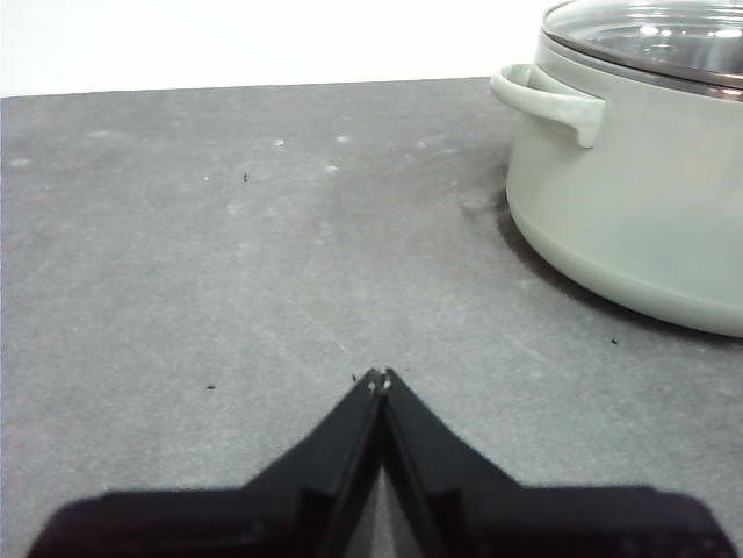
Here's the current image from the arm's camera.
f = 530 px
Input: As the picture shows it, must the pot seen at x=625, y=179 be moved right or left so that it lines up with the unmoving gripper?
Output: Left.
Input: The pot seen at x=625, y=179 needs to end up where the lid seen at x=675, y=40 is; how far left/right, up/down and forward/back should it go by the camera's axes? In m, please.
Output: Right by 0.089 m, then up by 0.121 m, then forward by 0.115 m.
